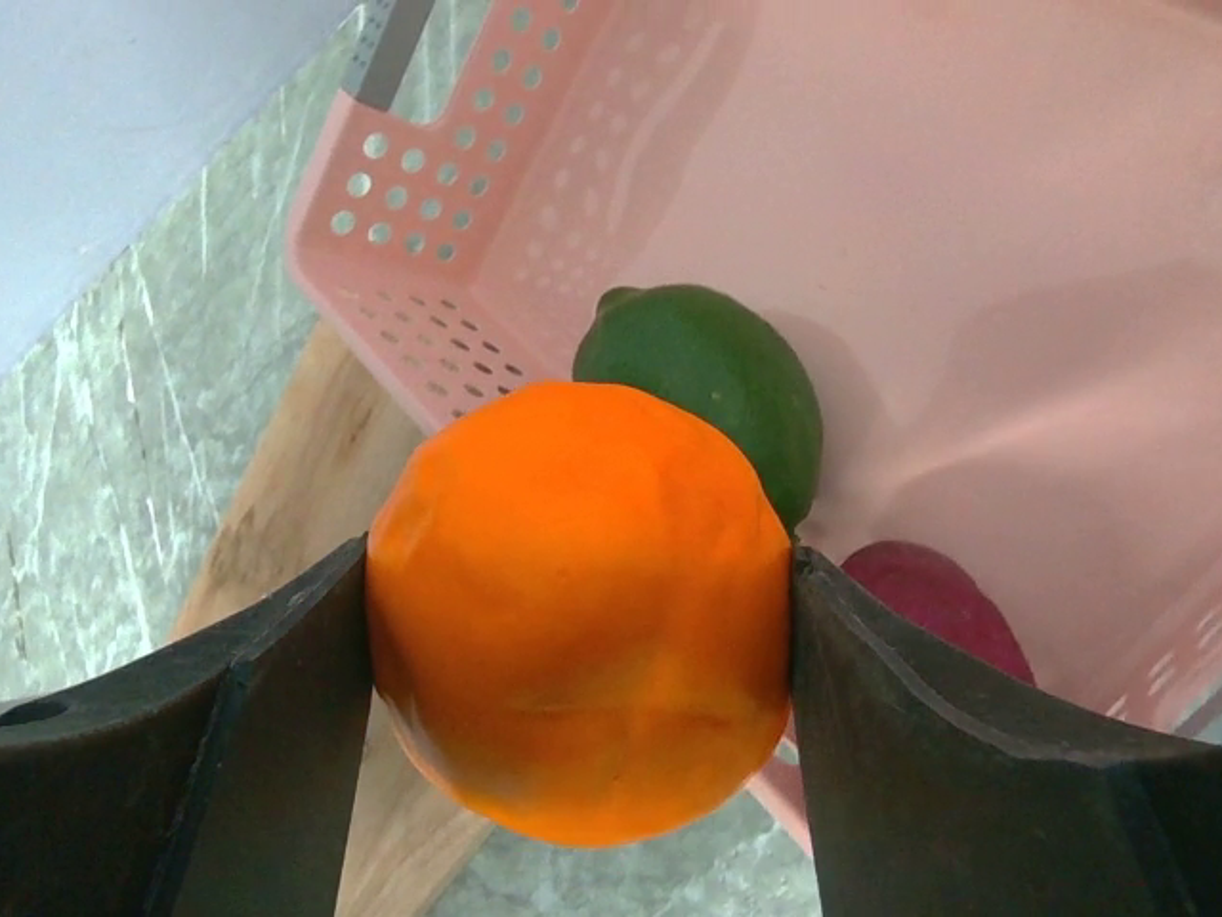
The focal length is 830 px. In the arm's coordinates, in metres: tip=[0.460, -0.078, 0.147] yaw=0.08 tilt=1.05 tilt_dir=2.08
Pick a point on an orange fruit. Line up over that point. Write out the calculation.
Orange fruit: at (569, 516)
Where the gripper would land: (588, 558)
Gap right in the picture ≈ 0.018 m, ignoring height (the point only appears left of the landing spot because of the viewpoint)
Gap up in the picture ≈ 0.008 m
Picture right, in the arm's axes = (cos(yaw), sin(yaw)) = (cos(0.08), sin(0.08)) = (0.997, 0.080)
Picture up, in the arm's axes = (-sin(yaw), cos(yaw)) = (-0.080, 0.997)
Move = gap right · picture right + gap up · picture up = 0.018 · (0.997, 0.080) + 0.008 · (-0.080, 0.997) = (0.017, 0.009) m
Goal = tip + move = (0.460, -0.078) + (0.017, 0.009) = (0.477, -0.069) m
Distance to move = √(0.017² + 0.009²) = 0.019 m
Lined up already (within 0.02 m)? 0.019 < 0.02, so yes
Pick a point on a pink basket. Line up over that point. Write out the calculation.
Pink basket: at (369, 211)
Where the gripper would land: (588, 558)
Gap right in the picture ≈ -0.151 m
Gap up in the picture ≈ 0.111 m
Picture right, in the arm's axes = (cos(yaw), sin(yaw)) = (cos(0.08), sin(0.08)) = (0.997, 0.080)
Picture up, in the arm's axes = (-sin(yaw), cos(yaw)) = (-0.080, 0.997)
Move = gap right · picture right + gap up · picture up = -0.151 · (0.997, 0.080) + 0.111 · (-0.080, 0.997) = (-0.159, 0.099) m
Goal = tip + move = (0.460, -0.078) + (-0.159, 0.099) = (0.301, 0.021) m
Distance to move = √((-0.159)² + 0.099²) = 0.187 m
Lined up already (within 0.02 m)? 0.187 ≥ 0.02, so no
